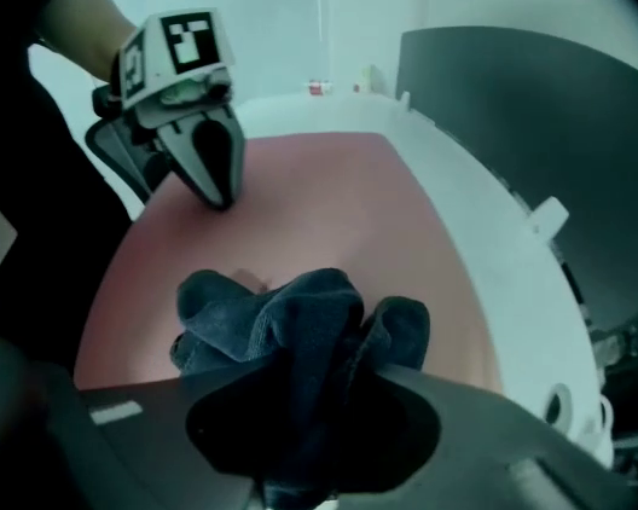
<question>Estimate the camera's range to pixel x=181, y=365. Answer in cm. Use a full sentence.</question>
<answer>In this image, the depth of pixel x=181, y=365 is roughly 8.6 cm.</answer>
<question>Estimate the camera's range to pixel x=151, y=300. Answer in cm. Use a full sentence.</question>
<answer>In this image, the depth of pixel x=151, y=300 is roughly 13.6 cm.</answer>
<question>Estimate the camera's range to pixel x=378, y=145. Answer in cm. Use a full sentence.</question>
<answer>In this image, the depth of pixel x=378, y=145 is roughly 27.8 cm.</answer>
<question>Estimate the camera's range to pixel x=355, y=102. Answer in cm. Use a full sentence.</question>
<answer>In this image, the depth of pixel x=355, y=102 is roughly 49.0 cm.</answer>
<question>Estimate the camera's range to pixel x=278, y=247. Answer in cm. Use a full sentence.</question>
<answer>In this image, the depth of pixel x=278, y=247 is roughly 16.3 cm.</answer>
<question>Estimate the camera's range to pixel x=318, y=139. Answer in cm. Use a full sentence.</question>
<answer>In this image, the depth of pixel x=318, y=139 is roughly 29.8 cm.</answer>
